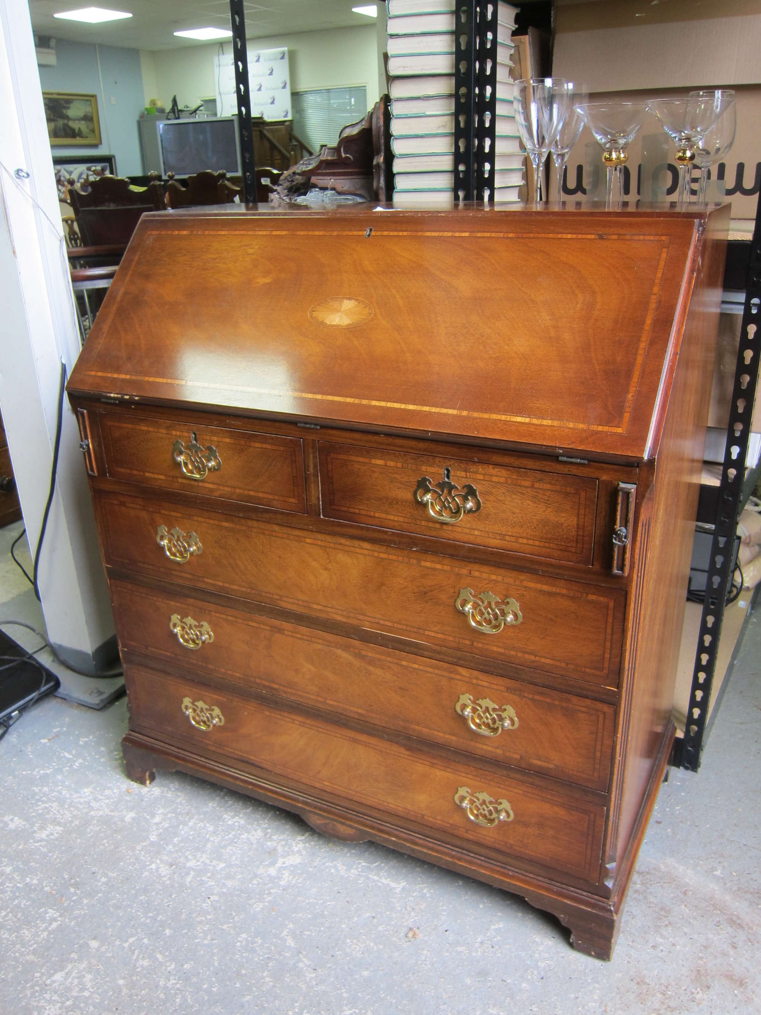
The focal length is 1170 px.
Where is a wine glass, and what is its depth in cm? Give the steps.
Position in the image: (540, 119)
Opposite edges: (535, 207), (542, 77)
Size in pixels = √((542 - 535)² + (207 - 77)²) = 130 px
Real size ≈ 19.7 cm
Distance = focal length × real size / size in pixels = 1170 × 19.7 / 130 = 177.3 cm
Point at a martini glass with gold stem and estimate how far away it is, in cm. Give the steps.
Position in the image: (689, 129)
Opposite edges: (677, 207), (695, 96)
Size in pixels = √((695 - 677)² + (207 - 96)²) = 112 px
Real size ≈ 16.8 cm
Distance = focal length × real size / size in pixels = 1170 × 16.8 / 112 = 175.5 cm
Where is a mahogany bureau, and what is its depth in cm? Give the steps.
Position in the image: (413, 521)
Opposite edges: (312, 216), (580, 947)
Size in pixels = √((580 - 312)² + (947 - 216)²) = 779 px
Real size ≈ 113.6 cm
Distance = focal length × real size / size in pixels = 1170 × 113.6 / 779 = 170.6 cm
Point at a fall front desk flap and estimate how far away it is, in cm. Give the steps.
Position in the image: (409, 320)
Opposite edges: (99, 315), (714, 300)
Size in pixels = √((714 - 99)² + (315 - 300)²) = 615 px
Real size ≈ 86.4 cm
Distance = focal length × real size / size in pixels = 1170 × 86.4 / 615 = 164.4 cm
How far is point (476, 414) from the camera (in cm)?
153.8
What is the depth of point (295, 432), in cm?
166.9
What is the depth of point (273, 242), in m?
1.817
